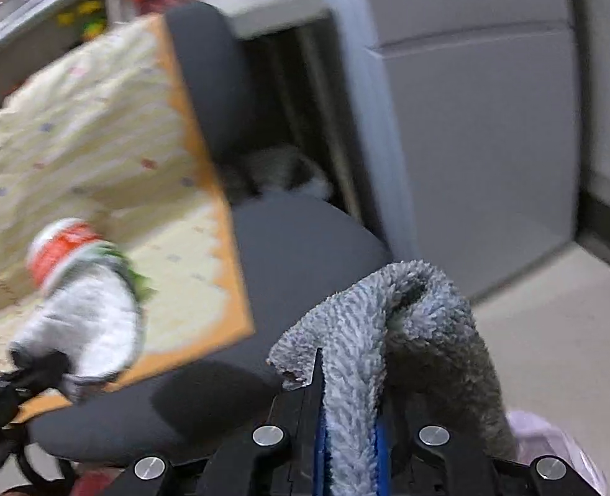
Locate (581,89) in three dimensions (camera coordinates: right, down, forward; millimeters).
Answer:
(677, -413, 719)

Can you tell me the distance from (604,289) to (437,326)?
3.038 feet

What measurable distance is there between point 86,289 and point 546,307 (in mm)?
899

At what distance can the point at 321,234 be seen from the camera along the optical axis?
398mm

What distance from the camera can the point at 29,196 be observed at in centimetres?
49.8

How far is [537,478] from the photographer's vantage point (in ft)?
0.179

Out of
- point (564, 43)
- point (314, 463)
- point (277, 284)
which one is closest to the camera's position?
point (314, 463)

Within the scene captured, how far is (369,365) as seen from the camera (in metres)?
0.095

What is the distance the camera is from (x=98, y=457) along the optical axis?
0.858 feet

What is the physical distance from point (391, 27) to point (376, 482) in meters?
0.604

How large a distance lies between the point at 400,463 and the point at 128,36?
0.657m

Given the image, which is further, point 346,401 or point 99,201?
point 99,201

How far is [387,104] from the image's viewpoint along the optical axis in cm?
58.9

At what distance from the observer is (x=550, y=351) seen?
670 mm

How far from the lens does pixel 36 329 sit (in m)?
0.188

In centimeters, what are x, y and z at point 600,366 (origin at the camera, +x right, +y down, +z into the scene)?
(60.2, 23.9, 58.6)

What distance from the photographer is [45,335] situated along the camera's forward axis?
18.9 cm

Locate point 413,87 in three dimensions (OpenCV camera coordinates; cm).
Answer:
(17.0, -26.3, 57.0)

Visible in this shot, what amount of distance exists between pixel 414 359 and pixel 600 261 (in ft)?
3.322

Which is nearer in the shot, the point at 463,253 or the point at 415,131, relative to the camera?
the point at 415,131

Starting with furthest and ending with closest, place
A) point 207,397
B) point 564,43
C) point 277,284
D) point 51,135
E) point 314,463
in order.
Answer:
point 564,43, point 51,135, point 277,284, point 207,397, point 314,463

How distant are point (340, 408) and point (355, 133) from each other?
0.751 metres
